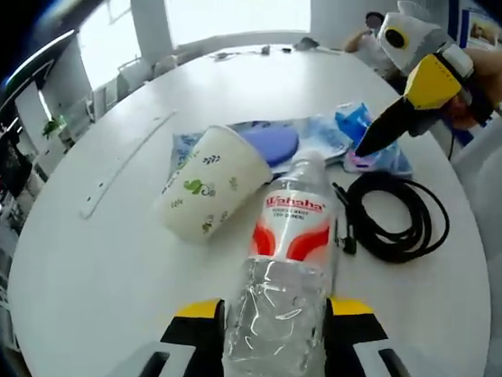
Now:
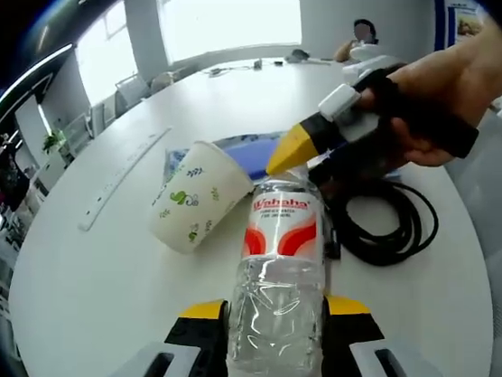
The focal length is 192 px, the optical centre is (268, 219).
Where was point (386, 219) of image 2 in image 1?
[399, 216]
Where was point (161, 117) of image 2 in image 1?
[165, 100]
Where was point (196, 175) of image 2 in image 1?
[213, 163]
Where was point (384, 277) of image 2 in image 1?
[395, 274]
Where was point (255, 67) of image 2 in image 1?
[263, 53]
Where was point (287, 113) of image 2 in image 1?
[298, 101]
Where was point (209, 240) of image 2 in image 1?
[223, 232]
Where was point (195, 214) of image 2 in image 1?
[211, 205]
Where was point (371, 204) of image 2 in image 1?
[384, 201]
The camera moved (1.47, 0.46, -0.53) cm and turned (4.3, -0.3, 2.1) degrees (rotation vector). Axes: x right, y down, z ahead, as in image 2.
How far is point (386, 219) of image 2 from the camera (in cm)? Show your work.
Match in image 1: (399, 216)
Lens distortion: too large to triangulate
Estimated depth ≈ 17.3 cm
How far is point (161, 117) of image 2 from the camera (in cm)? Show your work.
Match in image 1: (165, 100)
Lens distortion: too large to triangulate
Estimated depth ≈ 44.6 cm
